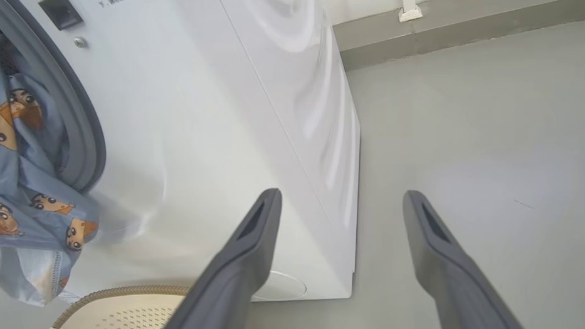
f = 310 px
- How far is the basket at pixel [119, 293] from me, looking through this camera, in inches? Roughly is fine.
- approx. 18 inches
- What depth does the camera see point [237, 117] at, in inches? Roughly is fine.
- approx. 9 inches
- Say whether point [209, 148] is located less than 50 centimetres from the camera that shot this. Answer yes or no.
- yes
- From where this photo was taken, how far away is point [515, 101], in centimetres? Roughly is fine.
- approx. 59 centimetres
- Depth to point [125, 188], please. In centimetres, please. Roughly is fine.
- approx. 35 centimetres
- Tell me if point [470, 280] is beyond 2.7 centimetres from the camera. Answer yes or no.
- yes
